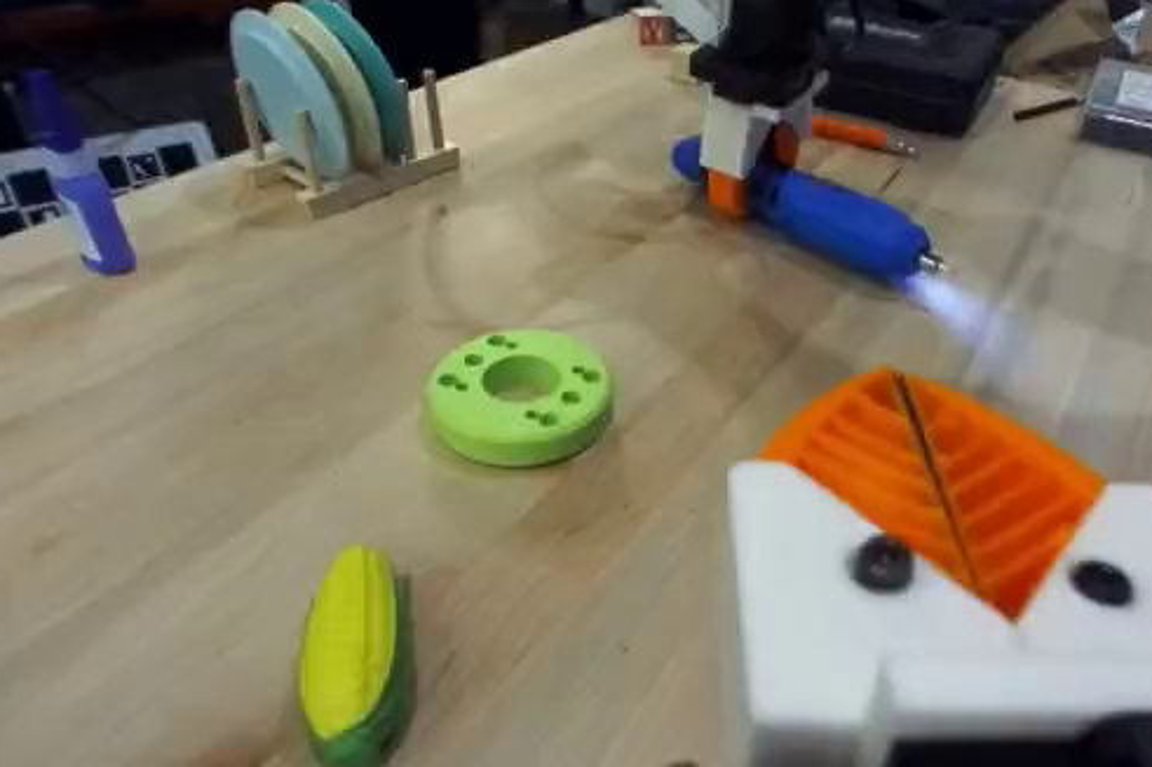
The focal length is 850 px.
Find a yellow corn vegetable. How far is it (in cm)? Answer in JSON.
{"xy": [353, 643], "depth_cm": 28.6}
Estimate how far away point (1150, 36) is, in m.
1.552
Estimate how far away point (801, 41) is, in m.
0.520
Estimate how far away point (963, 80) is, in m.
0.739
